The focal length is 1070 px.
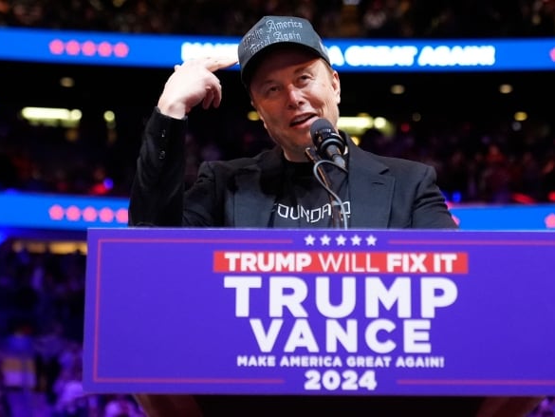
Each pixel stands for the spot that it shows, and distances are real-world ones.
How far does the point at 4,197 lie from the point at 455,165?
6007 mm

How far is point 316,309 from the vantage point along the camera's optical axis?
5.53 feet

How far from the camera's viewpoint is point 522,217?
530 inches

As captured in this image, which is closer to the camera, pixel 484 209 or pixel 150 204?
pixel 150 204

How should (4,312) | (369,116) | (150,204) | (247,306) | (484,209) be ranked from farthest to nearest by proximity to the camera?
1. (369,116)
2. (484,209)
3. (4,312)
4. (150,204)
5. (247,306)

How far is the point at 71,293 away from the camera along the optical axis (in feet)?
38.9

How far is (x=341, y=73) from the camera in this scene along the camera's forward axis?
16436 mm

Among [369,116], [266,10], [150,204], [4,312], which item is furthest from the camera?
[369,116]

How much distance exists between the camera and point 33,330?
1083 centimetres

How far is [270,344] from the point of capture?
5.48 ft

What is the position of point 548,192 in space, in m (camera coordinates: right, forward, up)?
(3.54, 13.83, 0.21)

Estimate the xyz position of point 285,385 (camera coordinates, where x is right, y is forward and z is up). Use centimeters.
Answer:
(1, 165, -27)

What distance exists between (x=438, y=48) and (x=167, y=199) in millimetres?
13763

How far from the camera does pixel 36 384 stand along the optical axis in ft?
32.2

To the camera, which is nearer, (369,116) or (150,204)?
(150,204)

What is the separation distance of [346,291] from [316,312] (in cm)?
6

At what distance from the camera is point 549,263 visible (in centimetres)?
169

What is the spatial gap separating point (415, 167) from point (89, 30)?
44.9 feet

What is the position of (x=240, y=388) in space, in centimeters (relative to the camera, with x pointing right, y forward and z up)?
(-6, 166, -28)

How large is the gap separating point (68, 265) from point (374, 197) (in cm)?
1114

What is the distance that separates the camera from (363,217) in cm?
214

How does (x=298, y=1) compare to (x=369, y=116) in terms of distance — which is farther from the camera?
(x=369, y=116)

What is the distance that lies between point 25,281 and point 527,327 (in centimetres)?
1117
